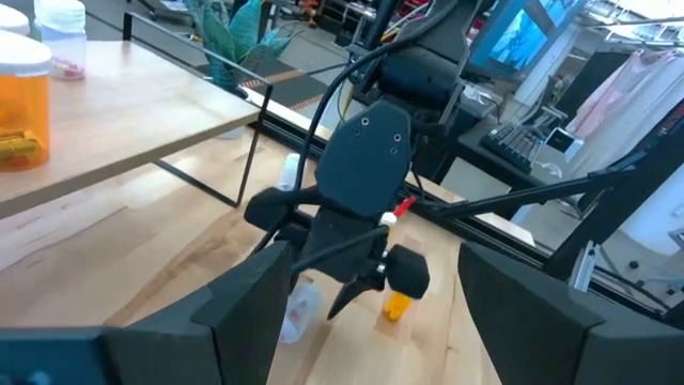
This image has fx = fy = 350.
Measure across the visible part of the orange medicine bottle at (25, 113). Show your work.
Physical span: about 7.4 cm
Endpoints: (25, 37), (25, 169)
Span in pixels = 169 - 37 = 132 px
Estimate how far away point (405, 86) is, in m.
0.289
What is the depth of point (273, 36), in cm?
57.5
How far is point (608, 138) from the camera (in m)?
3.498
